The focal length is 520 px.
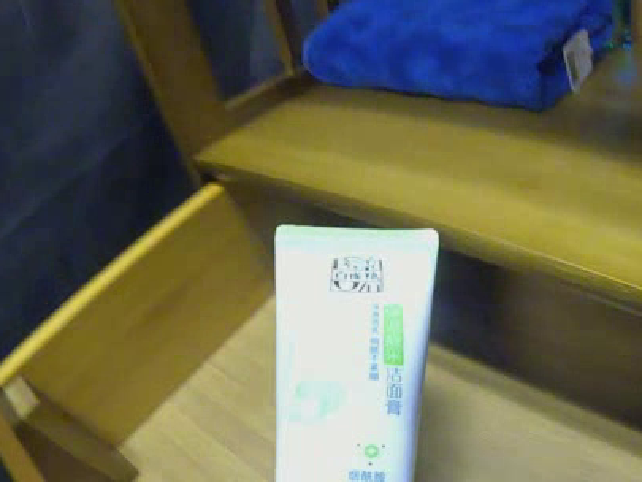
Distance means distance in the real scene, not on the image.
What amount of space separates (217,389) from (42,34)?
0.666 m

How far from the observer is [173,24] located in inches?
10.65

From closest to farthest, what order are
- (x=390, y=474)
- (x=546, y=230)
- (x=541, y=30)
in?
(x=390, y=474), (x=546, y=230), (x=541, y=30)

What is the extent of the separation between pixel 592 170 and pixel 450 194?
2.83 inches

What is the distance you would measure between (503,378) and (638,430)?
86 mm

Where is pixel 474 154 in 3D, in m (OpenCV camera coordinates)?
(0.077, -0.052, 0.254)

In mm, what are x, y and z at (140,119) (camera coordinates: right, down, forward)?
(-299, -239, 813)

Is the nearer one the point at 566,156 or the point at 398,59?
the point at 566,156

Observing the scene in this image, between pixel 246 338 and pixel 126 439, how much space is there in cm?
11.7

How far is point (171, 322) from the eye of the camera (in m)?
0.317

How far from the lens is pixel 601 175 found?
21.8 centimetres

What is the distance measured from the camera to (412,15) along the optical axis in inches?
12.36

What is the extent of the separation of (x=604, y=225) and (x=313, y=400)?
0.487 ft

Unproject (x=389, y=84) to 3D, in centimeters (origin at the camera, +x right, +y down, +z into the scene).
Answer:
(4.3, -12.0, 32.8)

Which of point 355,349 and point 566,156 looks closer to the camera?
point 355,349

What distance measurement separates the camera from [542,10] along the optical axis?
28.6cm

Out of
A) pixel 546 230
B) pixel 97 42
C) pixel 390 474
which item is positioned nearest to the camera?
pixel 390 474

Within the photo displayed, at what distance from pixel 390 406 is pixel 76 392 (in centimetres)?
23.0

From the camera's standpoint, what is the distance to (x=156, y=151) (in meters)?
0.855

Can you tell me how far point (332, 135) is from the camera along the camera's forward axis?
304 millimetres

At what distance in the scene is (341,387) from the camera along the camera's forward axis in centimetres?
11.8

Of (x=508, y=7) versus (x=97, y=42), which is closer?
(x=508, y=7)

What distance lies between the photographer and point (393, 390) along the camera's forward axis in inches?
4.58
